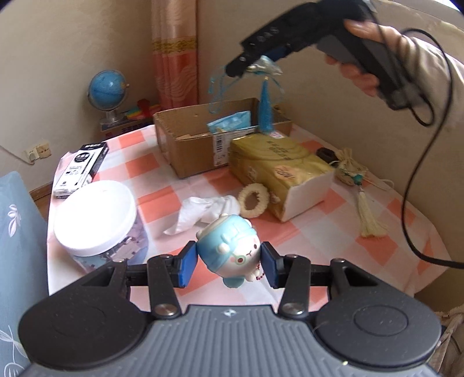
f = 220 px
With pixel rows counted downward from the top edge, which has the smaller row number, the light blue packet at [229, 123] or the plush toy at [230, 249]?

The light blue packet.

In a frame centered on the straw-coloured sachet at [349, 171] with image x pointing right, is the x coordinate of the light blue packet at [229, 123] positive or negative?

Negative.

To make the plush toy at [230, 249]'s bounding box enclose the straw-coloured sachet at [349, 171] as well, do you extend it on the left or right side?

Right.

